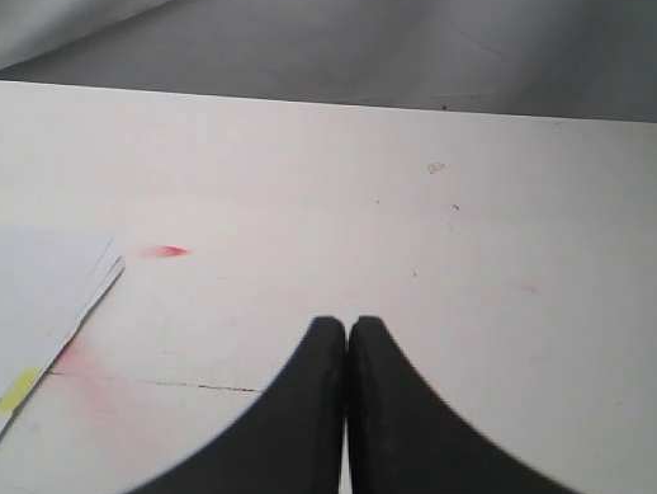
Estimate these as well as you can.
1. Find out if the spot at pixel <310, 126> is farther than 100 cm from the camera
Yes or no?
No
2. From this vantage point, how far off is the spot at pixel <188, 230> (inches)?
I'd say 18 in.
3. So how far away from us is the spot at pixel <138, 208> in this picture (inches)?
Close to 19 in.
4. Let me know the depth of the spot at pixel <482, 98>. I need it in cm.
Close to 90 cm.
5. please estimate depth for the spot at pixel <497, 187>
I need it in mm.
Depth: 531 mm.
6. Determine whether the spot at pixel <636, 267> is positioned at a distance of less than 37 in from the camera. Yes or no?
Yes
